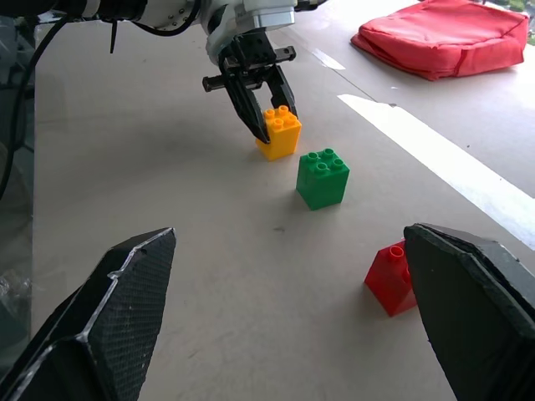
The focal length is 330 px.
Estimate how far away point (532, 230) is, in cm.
26.5
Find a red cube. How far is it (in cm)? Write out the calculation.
Pixel: (387, 280)
Edge pixels: (382, 249), (394, 314)
Size in the image = √((394 - 382)² + (314 - 249)²) = 66 px
Physical size ≈ 4.3 cm
Distance = focal length × physical size / size in the image = 330 × 4.3 / 66 = 21.5 cm
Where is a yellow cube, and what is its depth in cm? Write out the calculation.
Pixel: (282, 124)
Edge pixels: (271, 161), (287, 107)
Size in the image = √((287 - 271)² + (161 - 107)²) = 56 px
Physical size ≈ 5.3 cm
Distance = focal length × physical size / size in the image = 330 × 5.3 / 56 = 31.2 cm
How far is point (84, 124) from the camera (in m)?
0.364
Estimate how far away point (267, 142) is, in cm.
30.7
